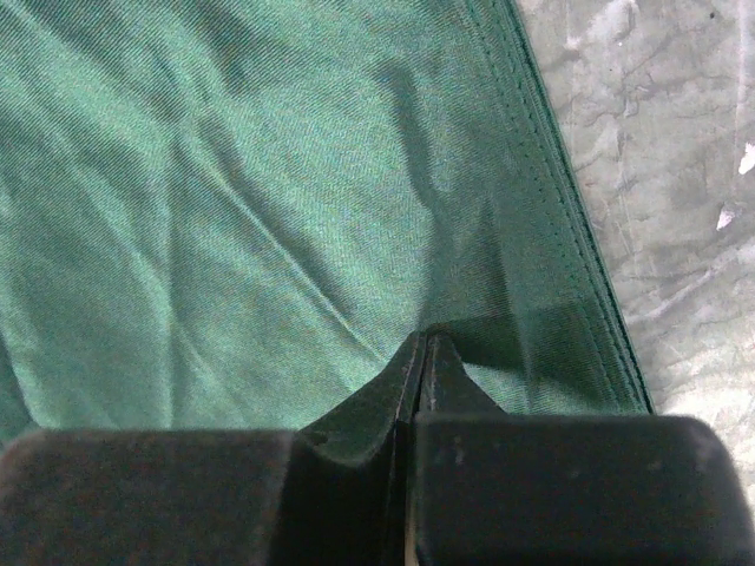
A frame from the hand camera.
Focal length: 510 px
fingertips → the napkin seen at 236,212: 68 millimetres.
